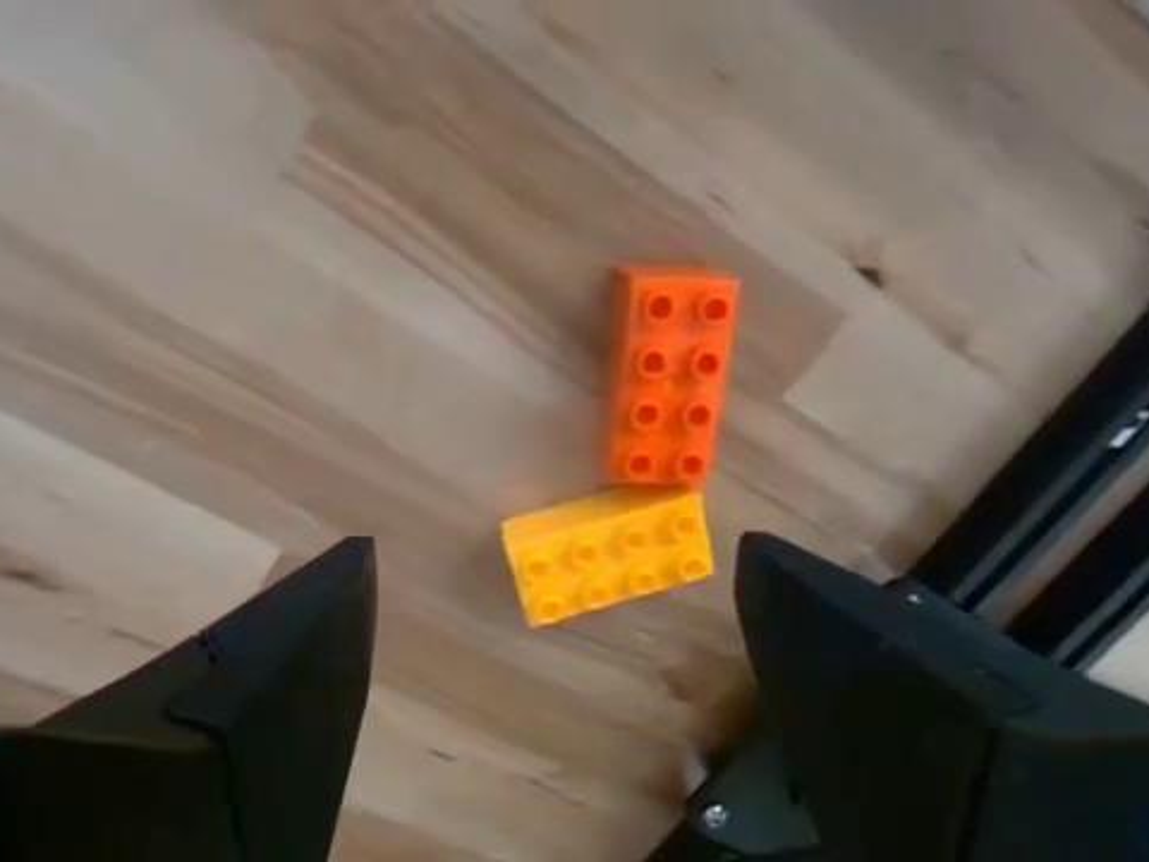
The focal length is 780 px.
1. What would a ruler say the yellow block @ (x=609, y=551) is, lengthwise?
0.064 metres
2. How wide do my fingers need to spread to hold the yellow block @ (x=609, y=551)?
0.036 metres
3. Tell me how far into the scene the red-orange block @ (x=673, y=369) sits, measured from the camera.
0.229 metres
4. Find the depth of the yellow block @ (x=609, y=551).
0.248 metres
